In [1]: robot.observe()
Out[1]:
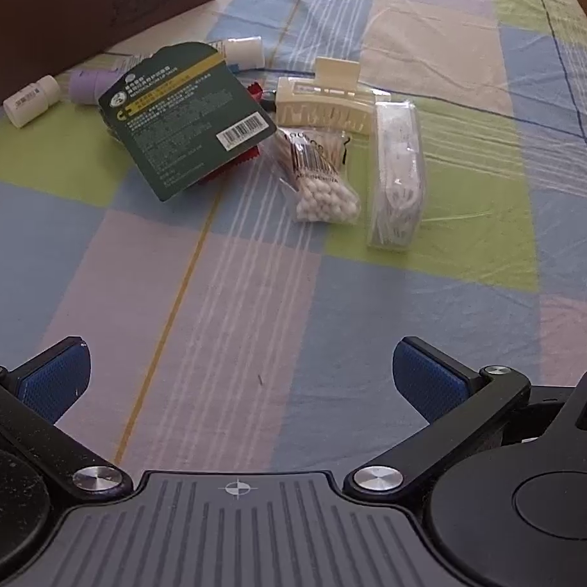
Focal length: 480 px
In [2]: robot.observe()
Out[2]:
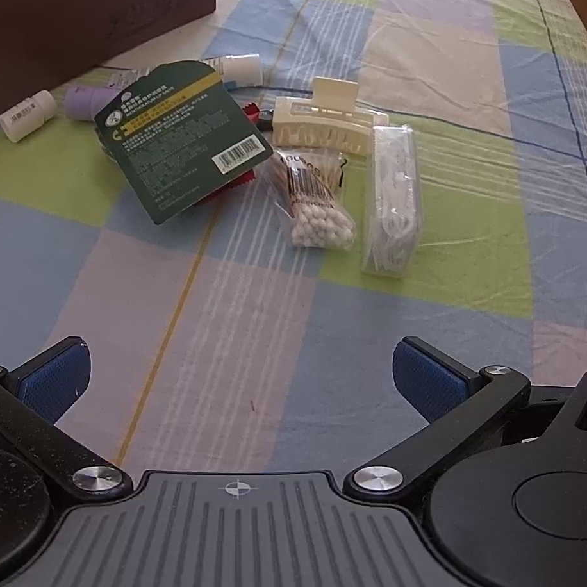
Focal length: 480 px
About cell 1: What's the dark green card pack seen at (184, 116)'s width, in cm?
Roughly 8.9 centimeters.
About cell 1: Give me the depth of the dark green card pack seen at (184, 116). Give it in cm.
The depth is 31.2 centimeters.
